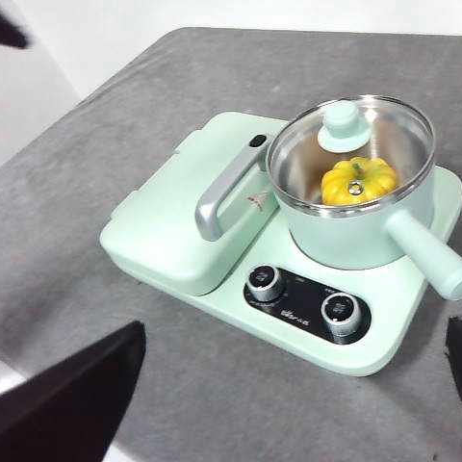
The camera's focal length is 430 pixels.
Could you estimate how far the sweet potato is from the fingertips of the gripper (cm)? Not visible
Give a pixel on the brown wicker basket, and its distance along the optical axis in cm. Not in the image
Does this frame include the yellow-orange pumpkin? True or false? True
